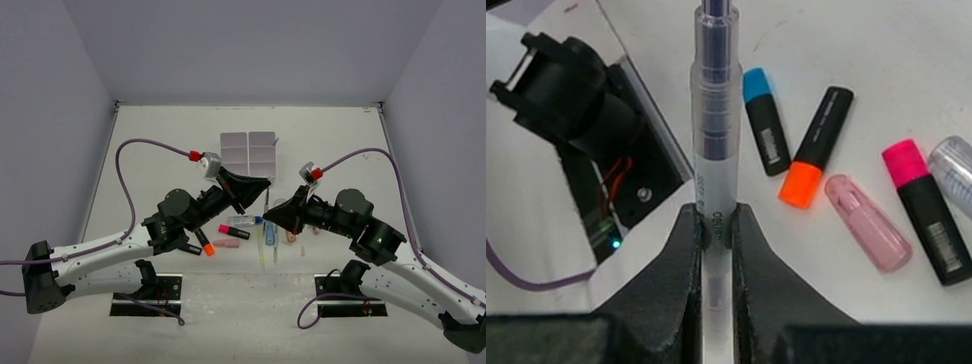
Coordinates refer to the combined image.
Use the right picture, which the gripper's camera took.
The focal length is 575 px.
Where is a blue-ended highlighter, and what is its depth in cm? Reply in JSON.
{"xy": [761, 117], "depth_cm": 49.4}
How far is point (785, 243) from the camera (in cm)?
44.6
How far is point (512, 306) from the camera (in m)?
0.569
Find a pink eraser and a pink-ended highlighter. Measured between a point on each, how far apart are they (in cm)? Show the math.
Pink eraser: pixel (867, 221), depth: about 40.4 cm
Pink-ended highlighter: pixel (928, 209), depth: about 38.4 cm
Difference across the image: about 3.8 cm
Depth difference = 40.4 - 38.4 = 2.0 cm
Total distance = sqrt(difference across the image^2 + depth difference^2) = sqrt(3.8^2 + 2.0^2) = 4.3 cm
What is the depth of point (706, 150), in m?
0.114
